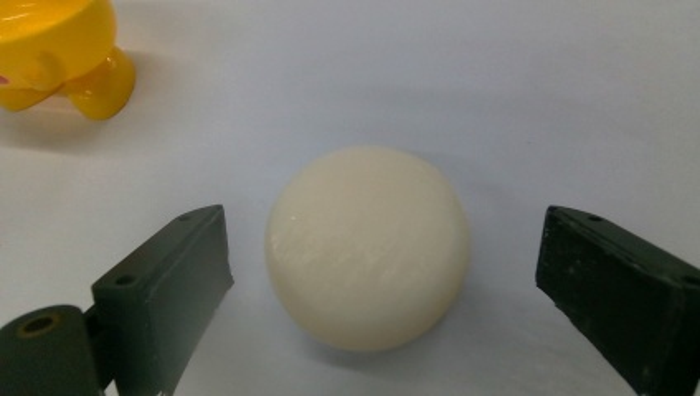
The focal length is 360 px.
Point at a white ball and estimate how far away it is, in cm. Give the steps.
Location: (368, 235)
Edge pixels: (367, 147), (367, 350)
Size in pixels = 350 - 147 = 203 px
Actual size ≈ 6.4 cm
Depth = focal length · actual size / size in pixels = 360 · 6.4 / 203 = 11.3 cm
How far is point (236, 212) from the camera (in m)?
0.161
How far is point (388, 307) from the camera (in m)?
0.100
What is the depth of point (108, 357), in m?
0.062
